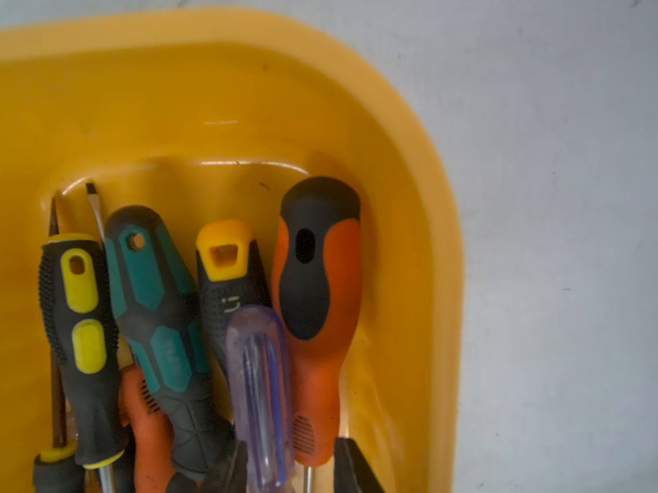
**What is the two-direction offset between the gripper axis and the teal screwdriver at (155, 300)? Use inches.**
1.9 inches to the left and 1.3 inches up

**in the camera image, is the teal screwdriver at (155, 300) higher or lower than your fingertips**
higher

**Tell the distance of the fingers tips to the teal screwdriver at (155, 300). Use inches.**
approx. 2.6 inches

